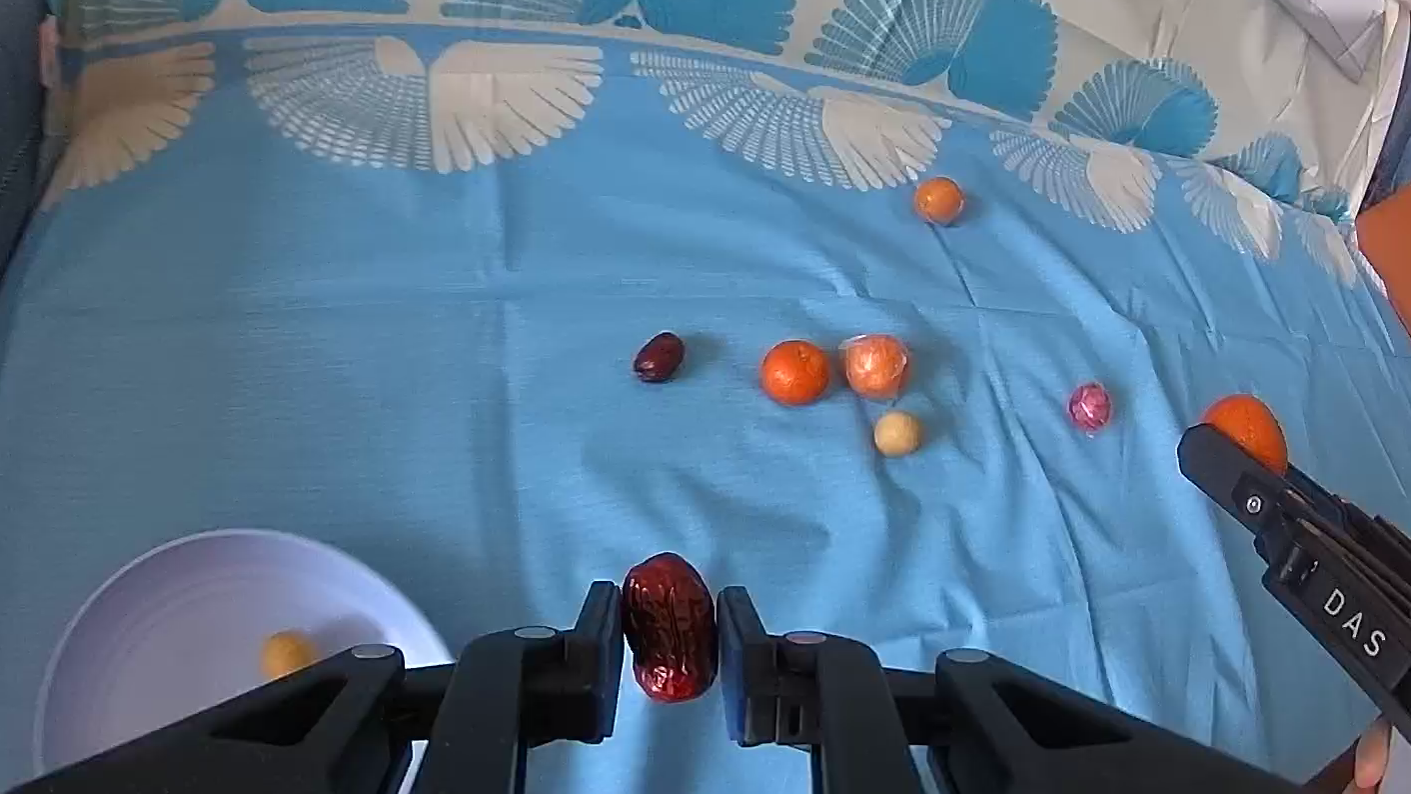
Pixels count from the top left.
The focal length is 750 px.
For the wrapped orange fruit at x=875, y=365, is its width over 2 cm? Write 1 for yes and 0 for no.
1

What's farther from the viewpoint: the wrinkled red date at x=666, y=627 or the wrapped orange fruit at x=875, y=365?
The wrapped orange fruit sits farther back.

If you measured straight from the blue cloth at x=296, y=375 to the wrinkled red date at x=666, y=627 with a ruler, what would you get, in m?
Straight line: 0.294 m.

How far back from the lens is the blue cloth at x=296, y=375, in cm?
Looks like 35.0 cm.

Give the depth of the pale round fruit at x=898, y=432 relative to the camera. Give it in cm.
Depth: 39.8 cm.

